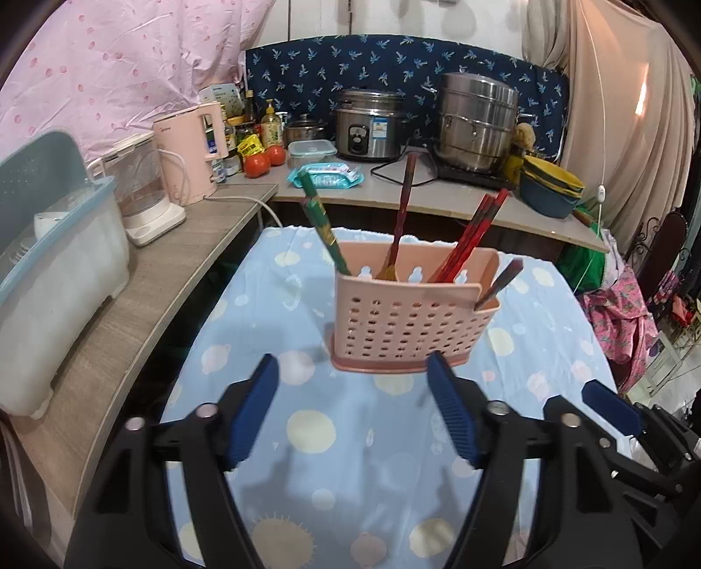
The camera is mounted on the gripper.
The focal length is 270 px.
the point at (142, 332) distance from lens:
28.2cm
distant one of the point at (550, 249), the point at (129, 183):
The point at (550, 249)
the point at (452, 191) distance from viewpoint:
72.1cm
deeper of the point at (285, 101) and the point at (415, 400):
The point at (285, 101)
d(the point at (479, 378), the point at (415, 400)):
9.5cm
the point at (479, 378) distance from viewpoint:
30.9cm
